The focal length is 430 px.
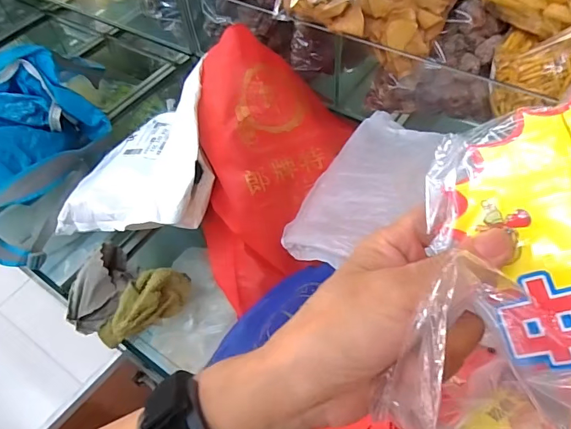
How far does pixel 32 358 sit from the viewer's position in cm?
162.4

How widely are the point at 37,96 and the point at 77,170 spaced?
0.133 metres

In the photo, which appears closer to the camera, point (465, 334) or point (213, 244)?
point (465, 334)

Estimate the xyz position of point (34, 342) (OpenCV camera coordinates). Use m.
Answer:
(-0.949, 0.482, 1.627)

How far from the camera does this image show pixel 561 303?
0.197 metres

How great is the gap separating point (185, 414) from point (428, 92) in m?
0.417

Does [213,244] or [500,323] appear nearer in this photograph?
[500,323]

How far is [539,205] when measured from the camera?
0.664ft

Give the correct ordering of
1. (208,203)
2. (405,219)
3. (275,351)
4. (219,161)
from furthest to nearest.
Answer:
(208,203) → (219,161) → (405,219) → (275,351)

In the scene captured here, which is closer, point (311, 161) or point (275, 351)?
point (275, 351)

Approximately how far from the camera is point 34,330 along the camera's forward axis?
5.372 feet

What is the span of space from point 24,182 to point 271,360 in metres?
0.664

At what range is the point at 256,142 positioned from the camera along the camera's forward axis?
45.8 centimetres

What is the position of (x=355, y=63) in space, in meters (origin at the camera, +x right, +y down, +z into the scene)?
(0.089, -0.191, 0.547)

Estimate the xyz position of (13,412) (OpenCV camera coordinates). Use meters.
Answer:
(-0.990, 0.721, 1.566)

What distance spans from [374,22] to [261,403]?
37.9 centimetres

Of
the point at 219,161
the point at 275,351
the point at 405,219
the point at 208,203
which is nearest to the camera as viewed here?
the point at 275,351

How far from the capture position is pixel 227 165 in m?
0.462

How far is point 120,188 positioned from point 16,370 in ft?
4.707

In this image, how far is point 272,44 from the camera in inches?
21.63

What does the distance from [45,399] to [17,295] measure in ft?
1.349

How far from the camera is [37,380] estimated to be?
5.345 ft

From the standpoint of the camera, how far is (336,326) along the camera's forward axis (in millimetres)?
184
